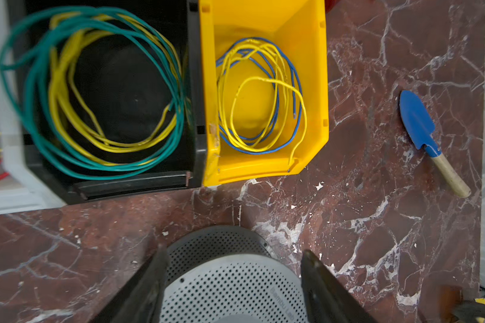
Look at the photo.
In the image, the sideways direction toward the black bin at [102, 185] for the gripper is left.
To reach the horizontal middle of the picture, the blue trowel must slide left.
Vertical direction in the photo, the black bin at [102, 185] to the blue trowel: up.
